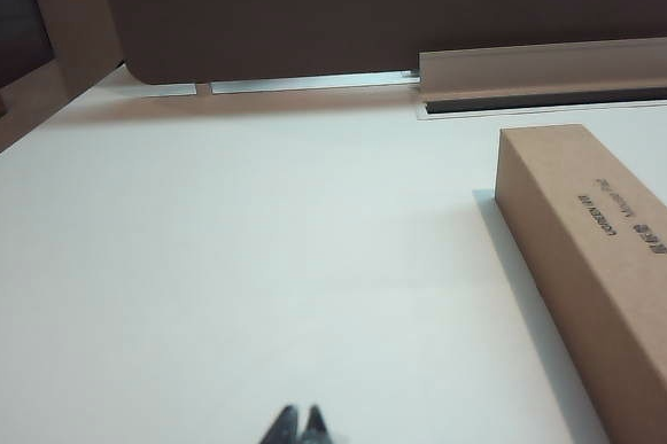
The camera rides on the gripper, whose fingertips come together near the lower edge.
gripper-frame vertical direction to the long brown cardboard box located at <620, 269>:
Down.
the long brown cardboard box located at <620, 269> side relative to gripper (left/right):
Right.
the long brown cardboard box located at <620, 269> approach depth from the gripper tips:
15.3 centimetres.
